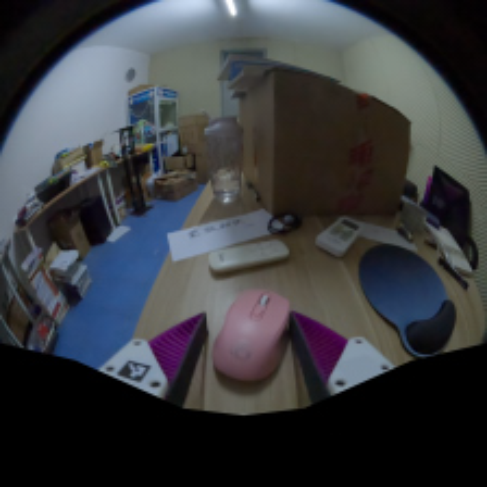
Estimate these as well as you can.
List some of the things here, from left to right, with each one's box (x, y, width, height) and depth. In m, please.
1. large cardboard box: [154, 176, 44, 24]; 2.296 m
2. white paper sheet: [167, 209, 105, 52]; 0.348 m
3. large cardboard box: [178, 113, 31, 72]; 2.604 m
4. clear plastic bottle: [204, 117, 40, 87]; 0.373 m
5. white remote control: [209, 239, 80, 33]; 0.279 m
6. pink computer mouse: [213, 289, 76, 91]; 0.135 m
7. large cardboard box: [239, 67, 172, 148]; 0.310 m
8. white air conditioner remote: [315, 217, 46, 40]; 0.309 m
9. white paper sheet: [359, 222, 58, 30]; 0.340 m

